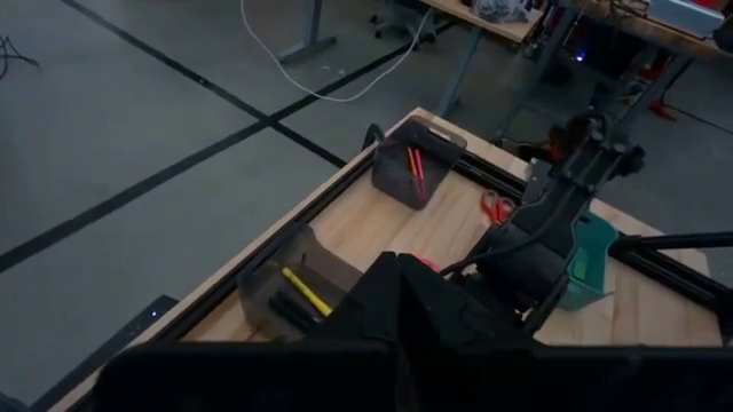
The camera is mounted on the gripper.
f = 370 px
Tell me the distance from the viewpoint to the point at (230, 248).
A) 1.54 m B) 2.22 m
A)
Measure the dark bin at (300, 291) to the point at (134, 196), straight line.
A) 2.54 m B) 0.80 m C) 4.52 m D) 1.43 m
D)
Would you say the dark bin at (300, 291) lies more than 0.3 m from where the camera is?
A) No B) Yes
B)
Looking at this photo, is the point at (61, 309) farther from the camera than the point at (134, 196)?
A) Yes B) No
B)
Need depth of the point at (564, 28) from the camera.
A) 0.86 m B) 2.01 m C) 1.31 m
B)
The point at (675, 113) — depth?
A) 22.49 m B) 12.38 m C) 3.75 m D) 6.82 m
C)
